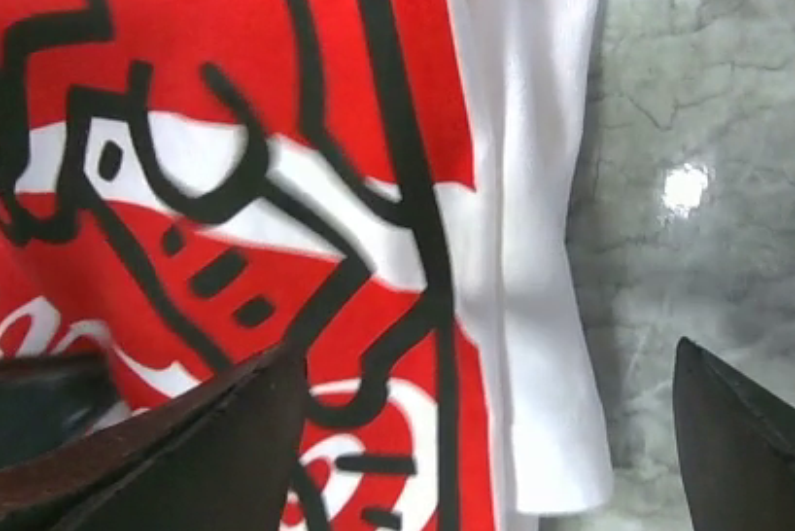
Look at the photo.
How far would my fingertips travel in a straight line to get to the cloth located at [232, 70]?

Approx. 8.1cm.

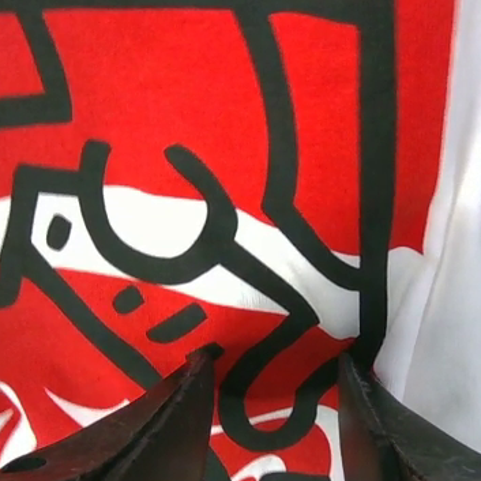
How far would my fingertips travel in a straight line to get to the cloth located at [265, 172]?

Approx. 5.6cm.

